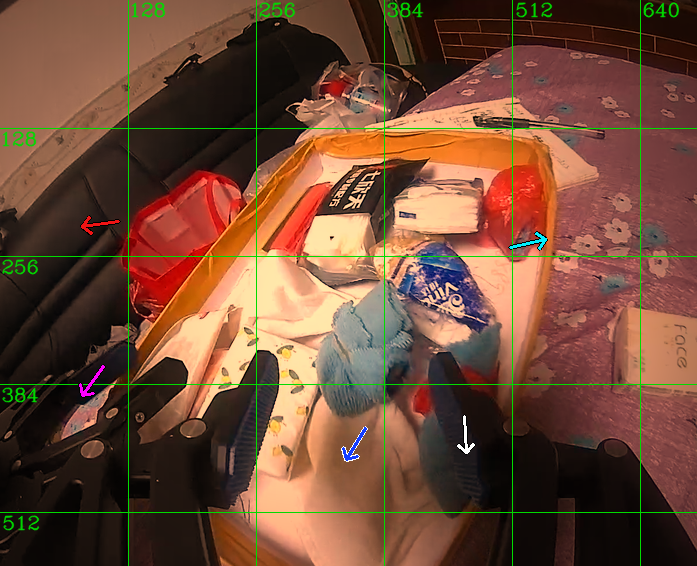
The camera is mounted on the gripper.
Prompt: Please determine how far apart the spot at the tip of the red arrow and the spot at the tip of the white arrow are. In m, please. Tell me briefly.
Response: Around 1.094 meters.

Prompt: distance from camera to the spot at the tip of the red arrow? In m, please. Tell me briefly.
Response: Close to 0.810 meters.

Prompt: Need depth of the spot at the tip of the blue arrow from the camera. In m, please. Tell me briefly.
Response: Approximately 0.155 meters.

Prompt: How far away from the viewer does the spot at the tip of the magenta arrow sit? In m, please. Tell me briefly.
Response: About 0.165 meters.

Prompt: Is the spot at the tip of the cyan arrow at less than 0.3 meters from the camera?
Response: yes

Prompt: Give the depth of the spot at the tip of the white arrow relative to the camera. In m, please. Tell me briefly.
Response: Close to 0.077 meters.

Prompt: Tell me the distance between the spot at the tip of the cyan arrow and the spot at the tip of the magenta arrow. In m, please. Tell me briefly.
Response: Approximately 0.283 meters.

